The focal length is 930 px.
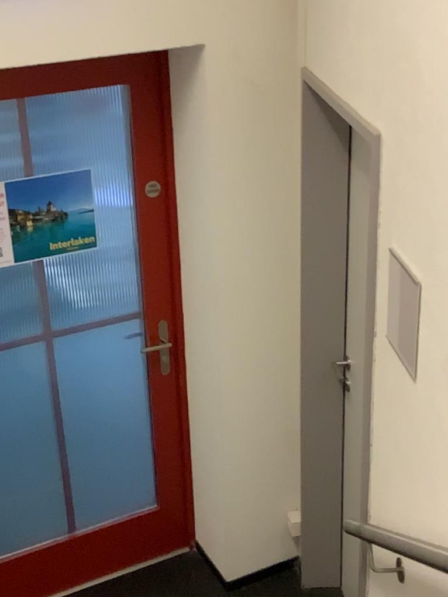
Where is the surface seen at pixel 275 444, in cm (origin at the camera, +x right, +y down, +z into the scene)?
(19, 55, 349)

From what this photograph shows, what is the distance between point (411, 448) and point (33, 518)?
198 centimetres

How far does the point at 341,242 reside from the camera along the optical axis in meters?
3.08

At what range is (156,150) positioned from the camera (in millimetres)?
3262

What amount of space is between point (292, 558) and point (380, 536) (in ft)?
6.09

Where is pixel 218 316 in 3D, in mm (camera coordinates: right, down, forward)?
(-22, 66, 3345)

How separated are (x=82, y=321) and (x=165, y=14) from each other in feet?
3.89

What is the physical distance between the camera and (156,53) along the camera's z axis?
3070 millimetres

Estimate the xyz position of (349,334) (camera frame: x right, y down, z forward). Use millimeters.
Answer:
(423, 122, 3161)

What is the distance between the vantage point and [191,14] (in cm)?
283

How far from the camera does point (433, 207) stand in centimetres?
177

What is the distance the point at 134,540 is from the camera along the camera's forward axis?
12.6 ft

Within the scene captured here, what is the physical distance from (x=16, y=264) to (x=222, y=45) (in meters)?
1.02

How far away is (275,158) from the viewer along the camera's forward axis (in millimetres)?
3075

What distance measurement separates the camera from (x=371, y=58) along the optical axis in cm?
212

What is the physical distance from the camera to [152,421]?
12.2 ft
